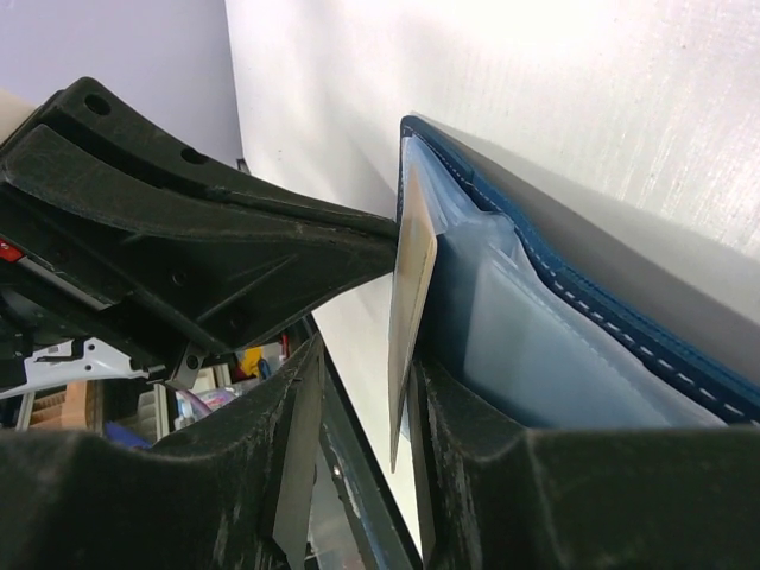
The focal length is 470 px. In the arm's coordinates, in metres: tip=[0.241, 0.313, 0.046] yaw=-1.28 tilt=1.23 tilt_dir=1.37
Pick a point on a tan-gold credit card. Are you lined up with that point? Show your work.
Tan-gold credit card: pixel (418, 246)
Going straight down, the gripper lands at: (455, 329)
Offset right in the picture ≈ 0.016 m, ignoring height (the point only appears left of the landing spot because of the viewpoint)
Offset up in the picture ≈ 0.038 m
Picture right, in the arm's axes = (cos(yaw), sin(yaw)) = (cos(-1.28), sin(-1.28)) = (0.287, -0.958)
Picture up, in the arm's axes = (-sin(yaw), cos(yaw)) = (0.958, 0.287)
Move = offset right × picture right + offset up × picture up = 0.016 × (0.287, -0.958) + 0.038 × (0.958, 0.287) = (0.041, -0.004) m
Goal = tip + move = (0.241, 0.313) + (0.041, -0.004) = (0.282, 0.309) m
Length of the move = √(0.041² + (-0.004)²) = 0.041 m
Lined up (within 0.02 m)? 0.041 ≥ 0.02, so no
